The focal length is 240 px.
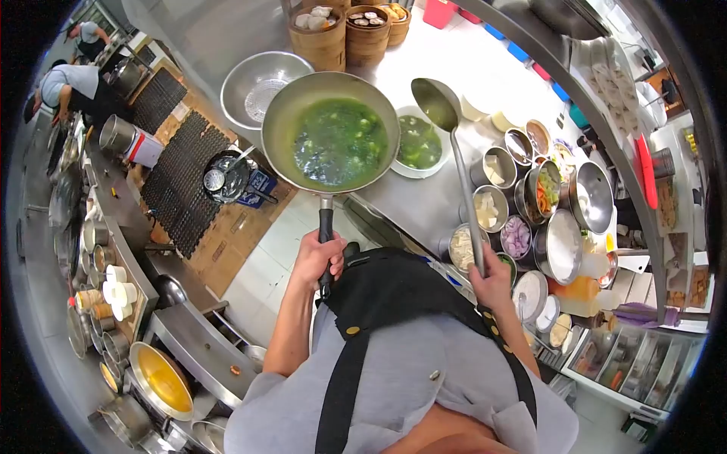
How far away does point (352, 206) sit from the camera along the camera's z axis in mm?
1038

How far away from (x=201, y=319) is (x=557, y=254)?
1399mm

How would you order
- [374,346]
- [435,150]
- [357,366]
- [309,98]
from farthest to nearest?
[435,150] → [309,98] → [374,346] → [357,366]

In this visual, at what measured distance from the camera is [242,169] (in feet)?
3.39

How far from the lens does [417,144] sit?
1.925ft

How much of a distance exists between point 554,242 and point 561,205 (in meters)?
0.13

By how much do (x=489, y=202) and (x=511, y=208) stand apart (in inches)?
2.67

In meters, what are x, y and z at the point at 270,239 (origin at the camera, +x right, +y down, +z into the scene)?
(-0.579, 0.113, 1.360)

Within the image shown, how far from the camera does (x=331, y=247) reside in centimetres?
37.8

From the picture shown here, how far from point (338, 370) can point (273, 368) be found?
23.3cm

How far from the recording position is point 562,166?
60.5cm

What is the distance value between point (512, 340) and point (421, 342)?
26.1 cm

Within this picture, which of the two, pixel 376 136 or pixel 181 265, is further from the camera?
pixel 181 265

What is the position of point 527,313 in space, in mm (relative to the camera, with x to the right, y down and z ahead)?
(484, 275, 534)

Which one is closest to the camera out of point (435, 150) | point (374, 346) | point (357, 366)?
point (357, 366)

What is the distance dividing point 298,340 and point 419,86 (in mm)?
499

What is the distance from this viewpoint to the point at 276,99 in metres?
0.41

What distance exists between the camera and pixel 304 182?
1.533ft

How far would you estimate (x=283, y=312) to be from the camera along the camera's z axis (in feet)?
1.16

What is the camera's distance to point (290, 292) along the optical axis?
0.36 m

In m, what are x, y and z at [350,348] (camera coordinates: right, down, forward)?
(-0.015, 0.133, 0.220)

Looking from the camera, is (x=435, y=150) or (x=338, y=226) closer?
(x=435, y=150)

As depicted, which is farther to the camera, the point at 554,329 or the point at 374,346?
the point at 554,329
